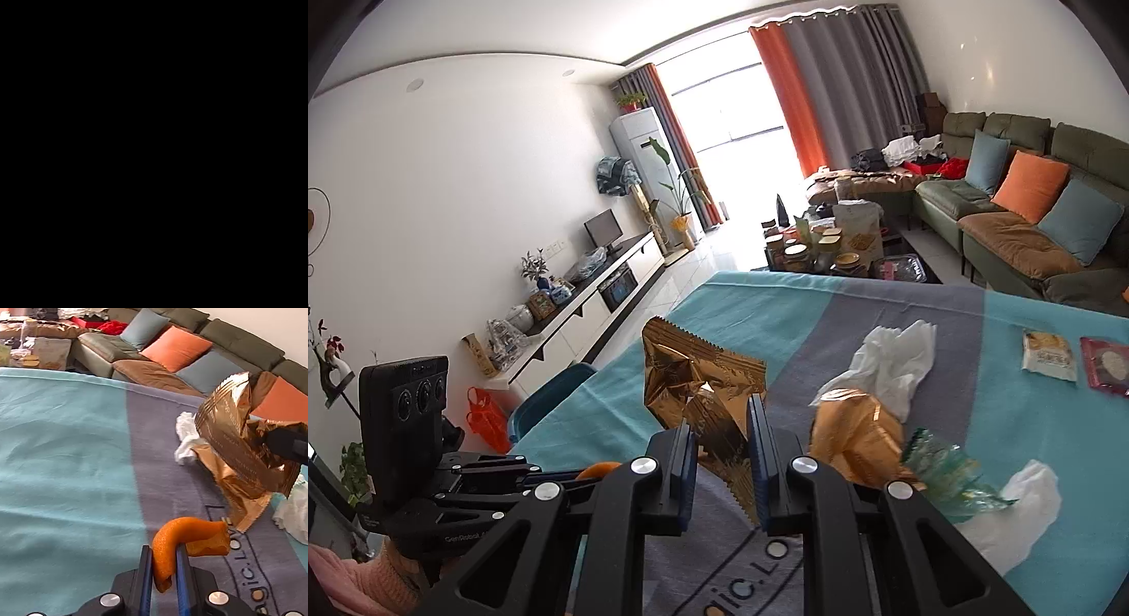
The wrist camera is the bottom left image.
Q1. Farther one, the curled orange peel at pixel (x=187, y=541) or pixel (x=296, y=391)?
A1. Pixel (x=296, y=391) is deeper.

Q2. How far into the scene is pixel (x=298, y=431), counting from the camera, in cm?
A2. The depth is 14.1 cm.

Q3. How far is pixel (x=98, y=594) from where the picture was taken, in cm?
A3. Its depth is about 12.3 cm.

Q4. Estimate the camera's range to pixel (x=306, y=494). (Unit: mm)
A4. Somewhere near 243 mm.

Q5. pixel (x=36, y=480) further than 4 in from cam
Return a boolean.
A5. true

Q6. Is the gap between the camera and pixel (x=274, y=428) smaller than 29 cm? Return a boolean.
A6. true

